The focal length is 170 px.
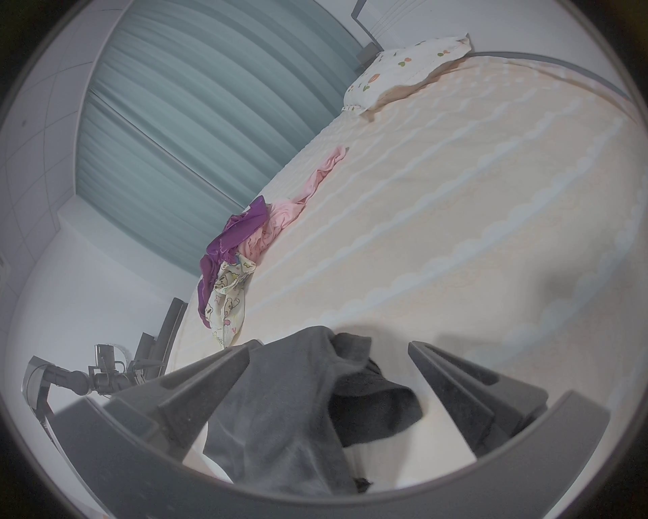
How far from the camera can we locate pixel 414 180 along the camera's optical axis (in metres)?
0.194

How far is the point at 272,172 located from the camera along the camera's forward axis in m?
1.421

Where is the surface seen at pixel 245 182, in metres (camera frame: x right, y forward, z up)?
(-0.724, 1.469, 0.720)

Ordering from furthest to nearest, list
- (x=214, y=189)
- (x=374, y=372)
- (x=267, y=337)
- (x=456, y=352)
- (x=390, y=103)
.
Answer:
(x=214, y=189) → (x=390, y=103) → (x=267, y=337) → (x=374, y=372) → (x=456, y=352)

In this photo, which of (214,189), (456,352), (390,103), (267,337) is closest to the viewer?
(456,352)

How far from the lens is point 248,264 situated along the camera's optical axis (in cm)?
40.7

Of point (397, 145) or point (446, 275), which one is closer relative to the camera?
point (446, 275)

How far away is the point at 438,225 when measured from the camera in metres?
0.145

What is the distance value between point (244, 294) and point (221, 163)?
1.507m

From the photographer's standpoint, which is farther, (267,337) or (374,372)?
(267,337)

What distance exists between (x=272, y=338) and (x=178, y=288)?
111.25 inches

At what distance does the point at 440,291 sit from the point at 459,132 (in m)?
0.233

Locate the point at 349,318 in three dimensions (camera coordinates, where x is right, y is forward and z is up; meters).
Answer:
(0.025, 0.165, -0.057)

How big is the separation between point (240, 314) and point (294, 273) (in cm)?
16.6

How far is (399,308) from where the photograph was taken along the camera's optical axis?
0.136 m

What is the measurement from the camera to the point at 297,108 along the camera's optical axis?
1.060m

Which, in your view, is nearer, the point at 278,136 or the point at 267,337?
the point at 267,337

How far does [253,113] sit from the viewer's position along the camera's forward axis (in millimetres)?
1048

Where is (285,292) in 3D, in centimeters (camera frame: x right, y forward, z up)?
(-6.0, 26.9, -5.1)

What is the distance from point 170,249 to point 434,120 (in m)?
2.952

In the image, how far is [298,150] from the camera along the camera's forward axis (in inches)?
51.10

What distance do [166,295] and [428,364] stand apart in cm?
301.0

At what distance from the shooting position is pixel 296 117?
1.110 meters
